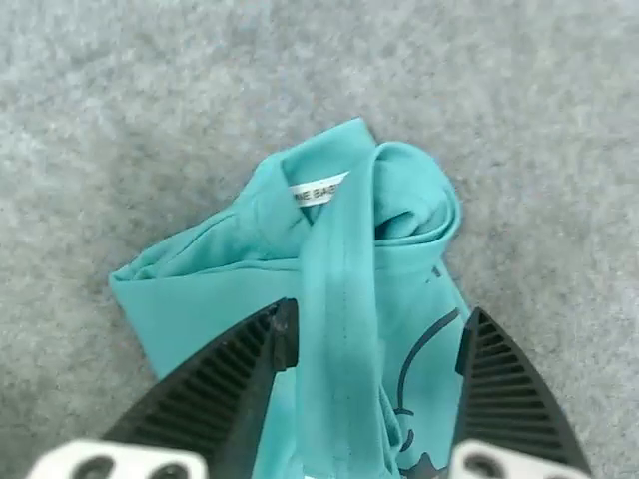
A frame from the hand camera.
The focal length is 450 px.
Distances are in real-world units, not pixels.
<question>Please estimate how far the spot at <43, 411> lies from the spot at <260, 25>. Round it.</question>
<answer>Around 0.20 metres.</answer>
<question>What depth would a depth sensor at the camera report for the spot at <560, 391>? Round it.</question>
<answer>Around 0.24 metres.</answer>
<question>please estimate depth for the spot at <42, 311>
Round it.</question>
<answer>Around 0.20 metres.</answer>
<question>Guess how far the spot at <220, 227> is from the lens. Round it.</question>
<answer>Around 0.18 metres.</answer>
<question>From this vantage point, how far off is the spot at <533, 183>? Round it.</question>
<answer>Around 0.22 metres.</answer>
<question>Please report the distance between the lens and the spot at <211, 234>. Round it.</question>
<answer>Around 0.18 metres.</answer>
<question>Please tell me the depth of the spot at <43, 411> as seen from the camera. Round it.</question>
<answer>Around 0.20 metres.</answer>
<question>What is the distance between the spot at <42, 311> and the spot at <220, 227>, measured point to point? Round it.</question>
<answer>Around 0.09 metres.</answer>
